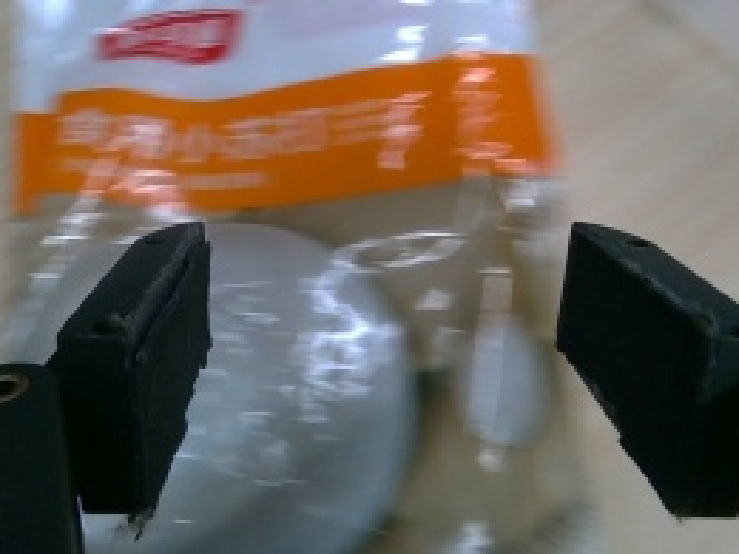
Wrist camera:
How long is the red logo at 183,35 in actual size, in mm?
I'd say 44 millimeters.

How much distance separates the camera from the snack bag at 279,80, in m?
Roughly 0.178 meters from the viewpoint.

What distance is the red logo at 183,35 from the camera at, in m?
Maybe 0.191 meters.

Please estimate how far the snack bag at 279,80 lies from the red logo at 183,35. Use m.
0.038 meters or so.

